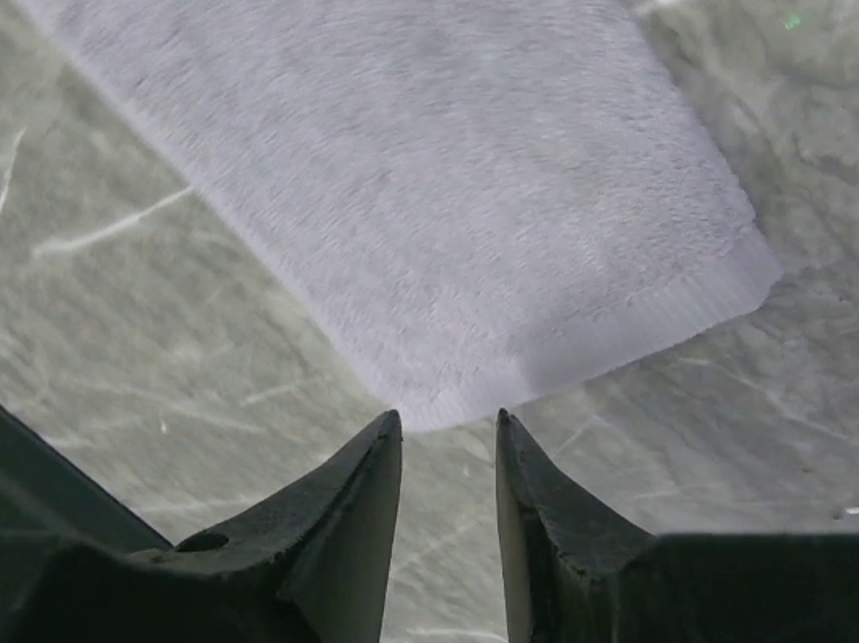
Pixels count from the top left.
gripper approach distance the plain grey terry towel located at [461, 157] (centimeters)	6.5
end effector lateral offset to the plain grey terry towel located at [461, 157] (centimeters; use signs: + is right)	0.3
